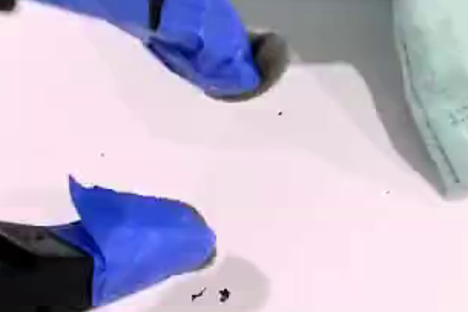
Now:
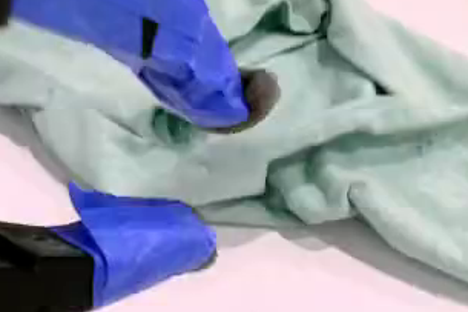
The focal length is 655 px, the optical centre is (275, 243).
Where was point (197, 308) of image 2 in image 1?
[204, 138]
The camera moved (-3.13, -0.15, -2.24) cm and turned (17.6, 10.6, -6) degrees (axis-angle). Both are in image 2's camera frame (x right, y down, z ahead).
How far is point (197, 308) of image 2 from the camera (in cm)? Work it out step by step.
Same point in image 1: (204, 138)
Lens distortion: too large to triangulate
Depth ≈ 21.5 cm
